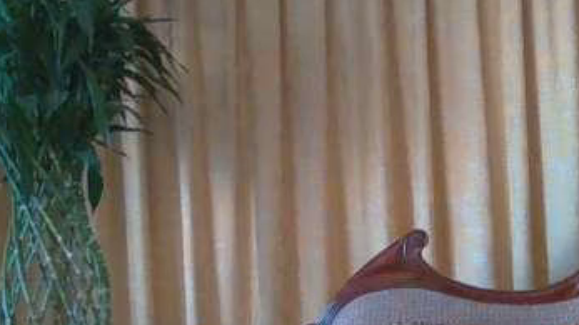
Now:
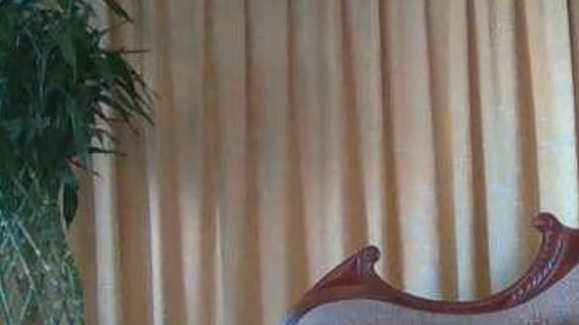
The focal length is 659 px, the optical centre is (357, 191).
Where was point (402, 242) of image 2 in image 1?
[452, 225]
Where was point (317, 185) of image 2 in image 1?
[358, 164]
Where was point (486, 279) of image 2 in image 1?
[544, 266]
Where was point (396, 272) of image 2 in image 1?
[445, 259]
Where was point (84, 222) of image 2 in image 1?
[111, 206]
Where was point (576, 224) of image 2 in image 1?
out of view
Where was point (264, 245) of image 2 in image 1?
[302, 229]
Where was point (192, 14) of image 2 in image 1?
out of view
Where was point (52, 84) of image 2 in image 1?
[71, 57]
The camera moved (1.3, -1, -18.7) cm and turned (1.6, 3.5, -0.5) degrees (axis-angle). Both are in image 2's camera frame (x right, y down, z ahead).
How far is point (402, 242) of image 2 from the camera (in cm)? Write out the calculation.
In image 1: (452, 225)
Lens distortion: small
Without the rotation = (452, 225) rotated by (-1.6, -3.5, 0.5) degrees = (411, 244)
Parallax in x = 411 - 402 = 9 px, too small to triangulate
Depth by eye ~ 259.0 cm
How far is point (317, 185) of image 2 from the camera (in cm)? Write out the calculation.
In image 1: (358, 164)
Lens distortion: small
Without the rotation = (358, 164) rotated by (-1.6, -3.5, 0.5) degrees = (318, 182)
Parallax in y = 182 - 185 = -3 px, too small to triangulate
Depth by eye ~ 260.1 cm
